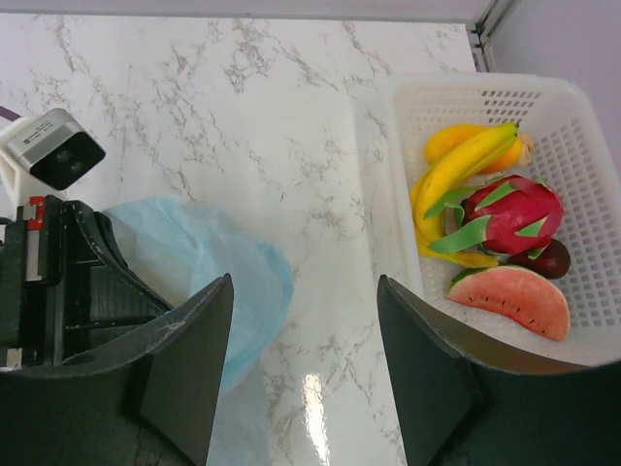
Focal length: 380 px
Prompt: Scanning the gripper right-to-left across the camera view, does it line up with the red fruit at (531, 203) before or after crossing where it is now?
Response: Before

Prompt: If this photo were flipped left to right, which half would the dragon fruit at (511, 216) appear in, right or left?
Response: Left

